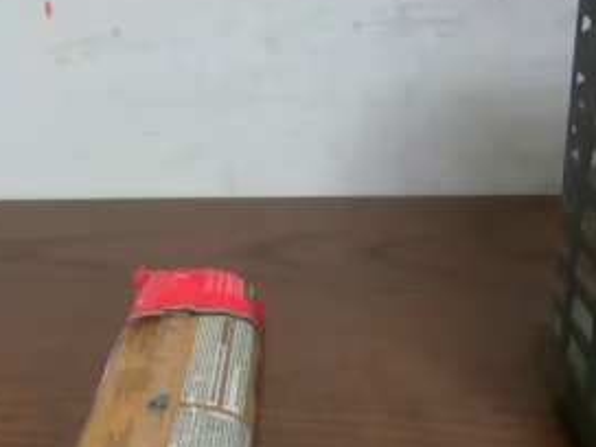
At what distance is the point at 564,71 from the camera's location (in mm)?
593

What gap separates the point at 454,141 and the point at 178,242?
9.37 inches

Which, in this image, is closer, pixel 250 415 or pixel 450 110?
pixel 250 415

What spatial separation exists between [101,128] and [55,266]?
0.460 feet

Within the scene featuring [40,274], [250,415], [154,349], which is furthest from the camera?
[40,274]

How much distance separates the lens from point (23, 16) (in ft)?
1.83

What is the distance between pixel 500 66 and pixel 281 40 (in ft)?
0.55

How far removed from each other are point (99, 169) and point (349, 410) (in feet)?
1.12

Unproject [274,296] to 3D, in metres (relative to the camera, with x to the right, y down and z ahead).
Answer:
(-0.017, 0.050, 0.490)

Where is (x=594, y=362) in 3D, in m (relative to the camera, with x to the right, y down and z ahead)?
(0.126, 0.061, 0.331)

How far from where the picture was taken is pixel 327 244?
56.0cm

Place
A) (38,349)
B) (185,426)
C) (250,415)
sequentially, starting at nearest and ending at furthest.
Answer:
(185,426)
(250,415)
(38,349)

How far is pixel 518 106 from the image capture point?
0.60 meters

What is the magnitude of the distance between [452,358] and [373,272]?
0.10 m

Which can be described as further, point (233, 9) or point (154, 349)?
point (233, 9)

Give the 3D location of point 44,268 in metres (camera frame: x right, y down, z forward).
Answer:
(-0.193, 0.033, 0.519)

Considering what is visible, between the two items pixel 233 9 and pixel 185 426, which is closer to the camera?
pixel 185 426

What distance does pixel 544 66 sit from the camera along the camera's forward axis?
591 mm

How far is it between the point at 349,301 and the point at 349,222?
11.7 centimetres

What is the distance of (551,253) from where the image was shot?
1.803ft

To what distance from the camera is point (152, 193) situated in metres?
0.63

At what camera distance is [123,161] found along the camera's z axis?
61.7 cm

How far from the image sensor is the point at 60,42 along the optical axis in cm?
56.9
